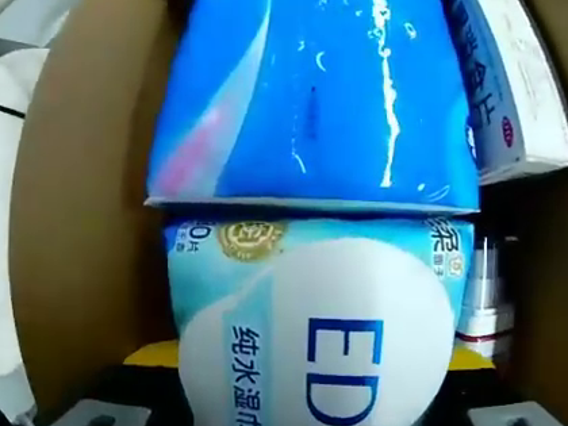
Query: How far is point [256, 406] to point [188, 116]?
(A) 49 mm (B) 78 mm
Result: B
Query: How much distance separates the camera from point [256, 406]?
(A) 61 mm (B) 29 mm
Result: A
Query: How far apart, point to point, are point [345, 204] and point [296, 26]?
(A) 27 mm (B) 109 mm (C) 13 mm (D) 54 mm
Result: D
